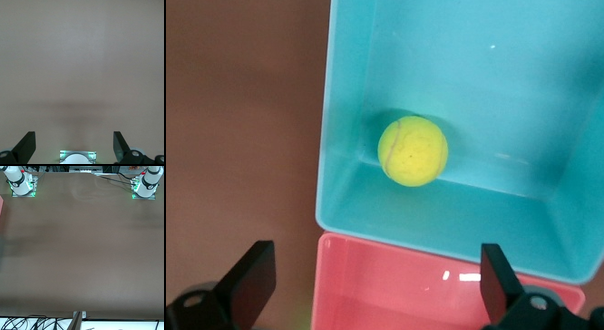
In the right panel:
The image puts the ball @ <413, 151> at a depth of 30.8 cm.
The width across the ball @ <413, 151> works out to 6.4 cm.
